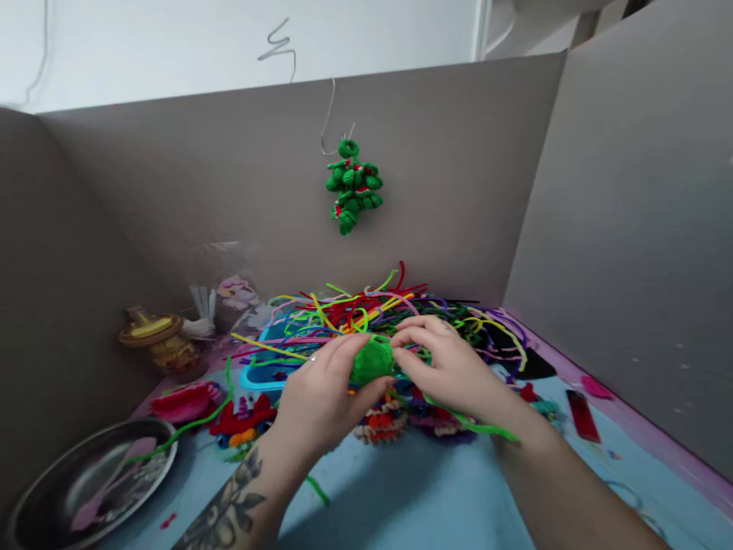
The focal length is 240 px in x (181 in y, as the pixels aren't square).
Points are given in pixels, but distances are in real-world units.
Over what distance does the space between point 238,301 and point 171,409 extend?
10.24 inches

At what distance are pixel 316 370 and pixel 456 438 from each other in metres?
0.27

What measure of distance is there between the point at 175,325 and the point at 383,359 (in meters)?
0.39

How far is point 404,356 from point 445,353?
4.4cm

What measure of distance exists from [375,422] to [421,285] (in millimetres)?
331

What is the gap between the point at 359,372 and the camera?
0.25 metres

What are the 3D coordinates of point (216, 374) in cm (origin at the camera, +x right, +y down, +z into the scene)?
(-30.9, 27.3, 47.9)

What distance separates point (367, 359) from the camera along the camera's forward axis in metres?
0.25

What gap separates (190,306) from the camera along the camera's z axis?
1.703 feet

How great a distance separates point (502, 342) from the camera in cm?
49.1

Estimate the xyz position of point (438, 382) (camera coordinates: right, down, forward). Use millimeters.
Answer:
(60, 120, 205)

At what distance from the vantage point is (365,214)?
52.9cm

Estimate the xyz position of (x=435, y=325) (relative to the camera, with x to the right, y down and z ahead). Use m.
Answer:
(0.074, 0.073, 0.266)

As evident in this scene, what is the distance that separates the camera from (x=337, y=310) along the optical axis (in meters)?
0.47

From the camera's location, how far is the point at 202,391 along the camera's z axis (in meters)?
0.36

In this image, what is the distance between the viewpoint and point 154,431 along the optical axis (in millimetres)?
384

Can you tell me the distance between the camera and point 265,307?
55.5cm

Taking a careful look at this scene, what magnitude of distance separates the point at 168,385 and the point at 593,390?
0.75 metres
